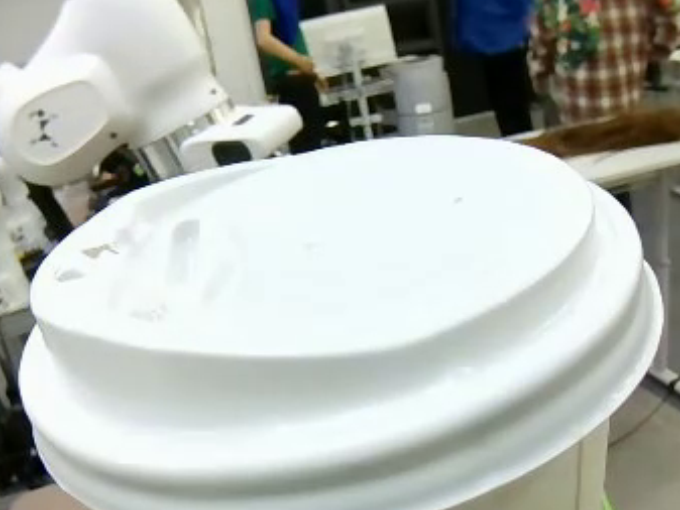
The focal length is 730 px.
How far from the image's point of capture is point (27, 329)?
6.717 feet

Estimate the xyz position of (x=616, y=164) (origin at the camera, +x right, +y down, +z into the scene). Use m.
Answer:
(0.721, -0.247, 1.838)

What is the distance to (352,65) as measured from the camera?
4.951 m

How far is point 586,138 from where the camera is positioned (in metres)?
1.981

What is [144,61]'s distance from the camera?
1.706ft

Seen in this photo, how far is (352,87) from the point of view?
5.038 m

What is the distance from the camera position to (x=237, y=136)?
525mm

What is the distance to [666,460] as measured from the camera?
1995 millimetres

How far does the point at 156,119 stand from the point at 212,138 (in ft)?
0.168

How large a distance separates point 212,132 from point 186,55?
65 millimetres

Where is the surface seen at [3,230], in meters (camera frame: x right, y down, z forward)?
(-1.001, -0.087, 2.047)

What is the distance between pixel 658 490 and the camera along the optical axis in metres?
1.877

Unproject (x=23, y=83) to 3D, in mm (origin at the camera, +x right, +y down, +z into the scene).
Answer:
(-229, -128, 496)

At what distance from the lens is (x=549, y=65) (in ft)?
8.263
